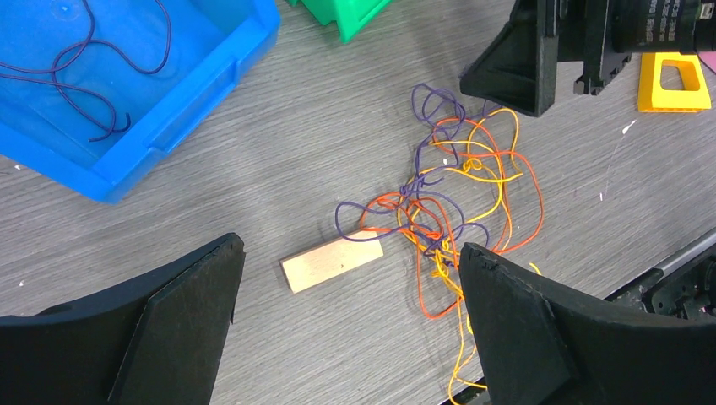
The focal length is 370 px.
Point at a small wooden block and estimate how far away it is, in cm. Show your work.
Position in the image: (332, 264)
Edges: (285, 277), (376, 239)
Span in pixels = sqrt((376 - 285)**2 + (277 - 239)**2) = 99 px
Physical span ~ 7.3 cm
Depth = focal length * physical span / span in pixels = 370 * 7.3 / 99 = 27.3 cm
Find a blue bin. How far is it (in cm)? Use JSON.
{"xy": [203, 94], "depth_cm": 21.7}
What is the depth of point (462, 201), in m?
0.325
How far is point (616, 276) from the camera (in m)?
0.376
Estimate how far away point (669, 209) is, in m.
0.407
